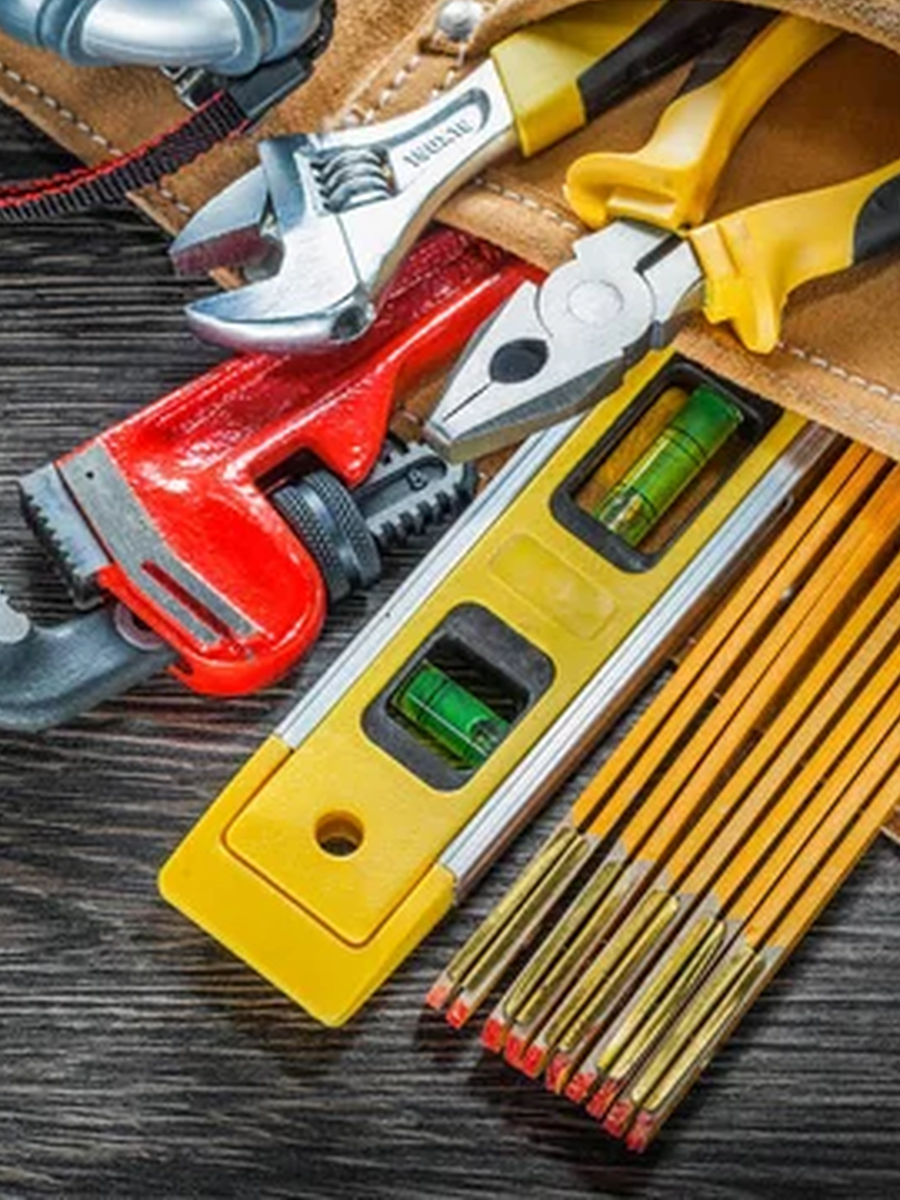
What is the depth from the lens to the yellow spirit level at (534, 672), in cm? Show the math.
Opposite edges: (736, 386), (243, 959)
Real size parallel to the image plane ≈ 13.3 cm
Apparent size = √((736 − 243)² + (959 − 386)²) = 756 px
Focal length ≈ 4340 px
Depth = focal length × real size ÷ apparent size = 4340 × 13.3 ÷ 756 = 76.4 cm
